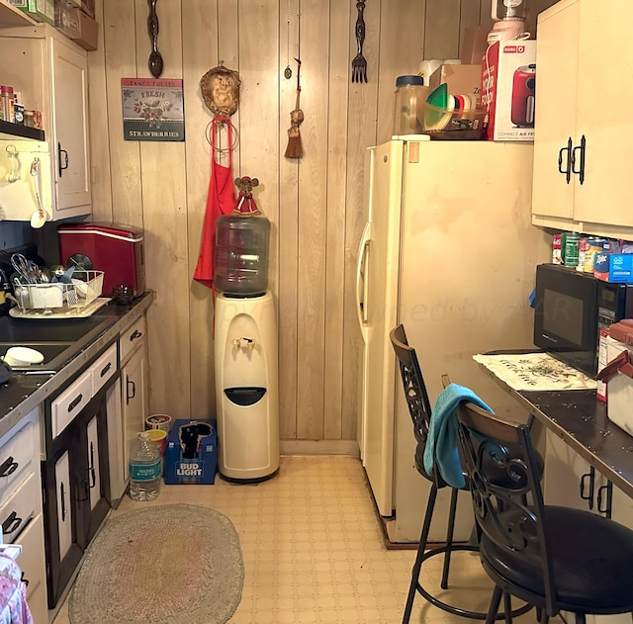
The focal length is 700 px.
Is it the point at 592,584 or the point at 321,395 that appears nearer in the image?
the point at 592,584

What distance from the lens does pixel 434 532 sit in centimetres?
285

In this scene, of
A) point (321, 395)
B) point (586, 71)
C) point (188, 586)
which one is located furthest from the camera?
point (321, 395)

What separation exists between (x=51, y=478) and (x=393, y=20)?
2.60 meters

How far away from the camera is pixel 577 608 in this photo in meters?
1.50

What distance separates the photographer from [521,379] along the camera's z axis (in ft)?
7.05

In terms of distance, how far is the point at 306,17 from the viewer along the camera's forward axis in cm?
341

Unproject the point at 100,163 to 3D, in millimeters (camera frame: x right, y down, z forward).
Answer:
(-1075, -738, 3486)

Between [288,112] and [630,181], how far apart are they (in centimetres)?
196

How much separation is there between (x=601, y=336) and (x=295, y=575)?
147 centimetres

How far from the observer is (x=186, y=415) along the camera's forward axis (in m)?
3.75

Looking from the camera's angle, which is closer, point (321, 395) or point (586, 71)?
point (586, 71)

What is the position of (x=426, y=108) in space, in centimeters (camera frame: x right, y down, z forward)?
(44, -82, 282)

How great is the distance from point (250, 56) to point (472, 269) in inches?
63.2

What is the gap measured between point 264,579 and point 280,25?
2.52 m

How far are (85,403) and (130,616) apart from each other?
2.42ft

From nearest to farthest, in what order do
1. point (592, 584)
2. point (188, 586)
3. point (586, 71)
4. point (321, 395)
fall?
point (592, 584)
point (586, 71)
point (188, 586)
point (321, 395)

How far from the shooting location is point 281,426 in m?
3.80

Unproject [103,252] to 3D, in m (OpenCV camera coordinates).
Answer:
(-1.00, -0.28, 3.27)

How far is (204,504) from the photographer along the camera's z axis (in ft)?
10.5

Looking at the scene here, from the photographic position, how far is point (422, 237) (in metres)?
2.65

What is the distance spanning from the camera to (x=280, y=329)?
369 centimetres

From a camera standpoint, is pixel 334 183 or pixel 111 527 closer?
pixel 111 527
